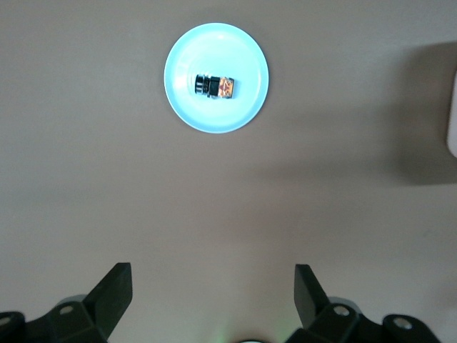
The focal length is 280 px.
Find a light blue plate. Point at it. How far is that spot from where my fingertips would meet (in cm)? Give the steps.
Where the fingertips would meet: pixel (213, 279), depth ≈ 16.4 cm
Light blue plate: pixel (215, 49), depth ≈ 48.7 cm
Forward = object depth - fingertip depth = 48.7 - 16.4 = 32.3 cm
Right of the fingertips ≈ -1.7 cm
Down from the fingertips ≈ -28.3 cm
Total distance = √(forward² + right² + down²) = √(32.3² + (-1.7)² + (-28.3)²) = 43.0 cm
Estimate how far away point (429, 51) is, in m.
0.48
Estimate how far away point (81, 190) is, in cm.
57.8
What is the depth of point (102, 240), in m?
0.61
